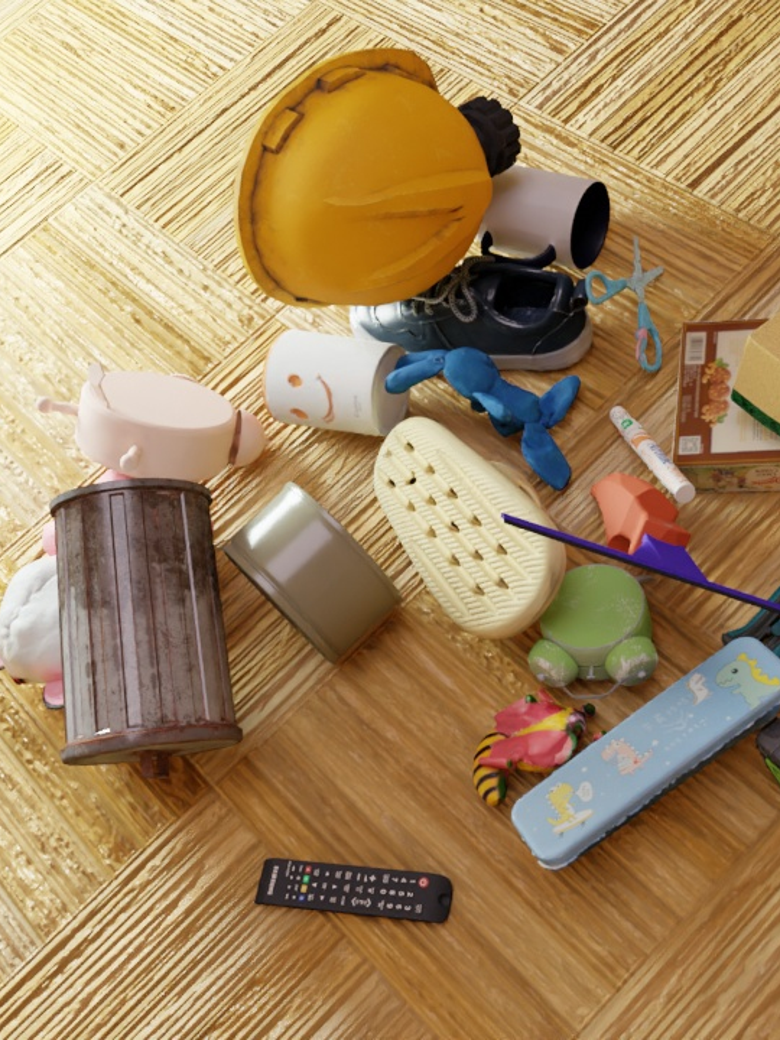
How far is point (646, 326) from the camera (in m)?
1.11
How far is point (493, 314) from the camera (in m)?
1.11
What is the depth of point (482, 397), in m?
1.06
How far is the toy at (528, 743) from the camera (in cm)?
94.4
